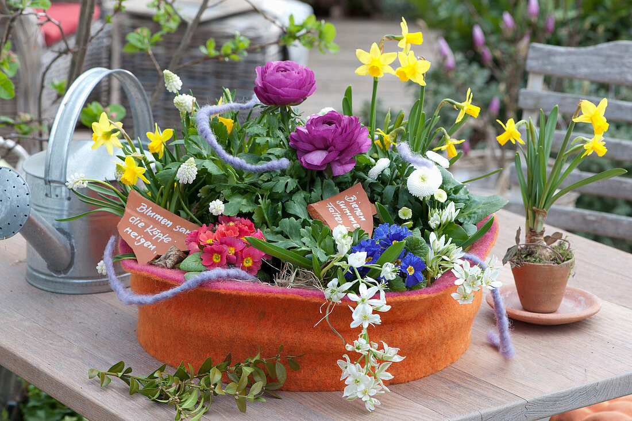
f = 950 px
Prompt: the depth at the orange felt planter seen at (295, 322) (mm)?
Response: 1046 millimeters.

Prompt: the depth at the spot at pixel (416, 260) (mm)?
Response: 1036 millimeters.

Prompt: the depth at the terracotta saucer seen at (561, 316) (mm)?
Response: 1218 millimeters.

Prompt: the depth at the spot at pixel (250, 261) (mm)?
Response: 1065 millimeters.

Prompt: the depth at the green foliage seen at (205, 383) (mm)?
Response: 1047 millimeters.

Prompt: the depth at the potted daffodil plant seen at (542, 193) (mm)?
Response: 1213 millimeters.

